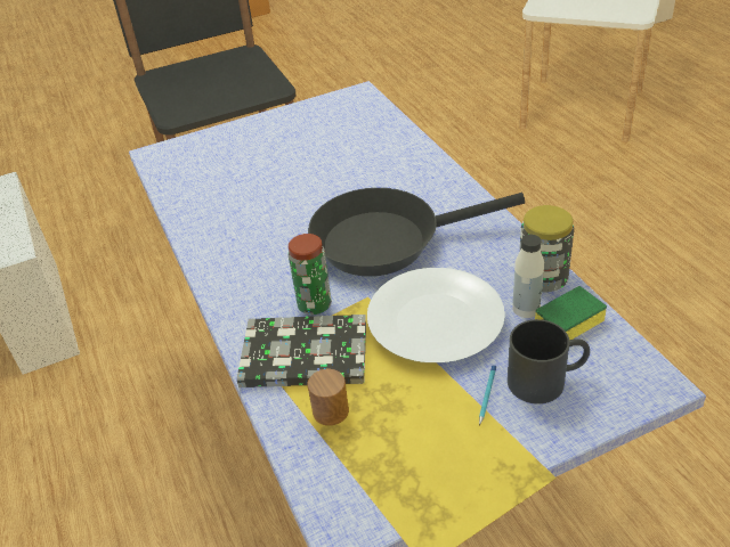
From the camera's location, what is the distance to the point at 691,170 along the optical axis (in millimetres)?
2752

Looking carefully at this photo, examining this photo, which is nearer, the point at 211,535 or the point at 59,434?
the point at 211,535

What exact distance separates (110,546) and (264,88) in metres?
1.396

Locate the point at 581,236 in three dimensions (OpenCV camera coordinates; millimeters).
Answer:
(688, -118, 2528)

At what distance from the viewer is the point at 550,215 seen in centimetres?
131.8

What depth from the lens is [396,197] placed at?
1560mm

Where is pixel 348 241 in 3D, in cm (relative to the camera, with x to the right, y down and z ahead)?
(-3.2, -6.2, 151.3)

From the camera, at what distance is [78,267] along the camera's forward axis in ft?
8.565

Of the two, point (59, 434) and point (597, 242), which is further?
point (597, 242)

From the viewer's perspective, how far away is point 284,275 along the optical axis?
145.8 cm

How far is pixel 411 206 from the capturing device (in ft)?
5.065

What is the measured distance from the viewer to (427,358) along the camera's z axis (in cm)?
124.8

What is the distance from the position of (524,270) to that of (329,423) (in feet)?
1.280

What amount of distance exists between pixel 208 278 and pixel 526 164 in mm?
1688

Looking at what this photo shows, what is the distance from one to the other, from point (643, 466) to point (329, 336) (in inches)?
38.58

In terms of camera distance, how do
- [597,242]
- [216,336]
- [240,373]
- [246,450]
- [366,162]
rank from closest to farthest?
[240,373], [216,336], [366,162], [246,450], [597,242]

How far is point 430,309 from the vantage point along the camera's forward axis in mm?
1352

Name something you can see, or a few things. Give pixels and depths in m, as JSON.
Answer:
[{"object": "mug", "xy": [541, 374], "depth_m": 1.144}, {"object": "bottle", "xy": [528, 277], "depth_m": 1.268}, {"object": "cylinder", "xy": [327, 397], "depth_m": 1.143}, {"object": "plate", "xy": [436, 315], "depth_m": 1.341}]
